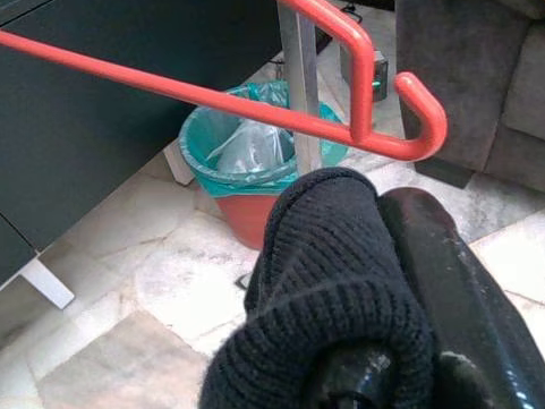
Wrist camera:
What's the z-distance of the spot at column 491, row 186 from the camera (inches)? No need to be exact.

39 inches or so.

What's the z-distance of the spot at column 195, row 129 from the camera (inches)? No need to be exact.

34 inches or so.

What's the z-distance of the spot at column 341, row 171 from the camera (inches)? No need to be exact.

4 inches or so.

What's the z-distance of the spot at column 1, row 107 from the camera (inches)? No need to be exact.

25 inches or so.

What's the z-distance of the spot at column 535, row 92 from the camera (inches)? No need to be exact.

28 inches or so.

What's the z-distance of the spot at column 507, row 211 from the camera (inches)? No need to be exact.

37 inches or so.

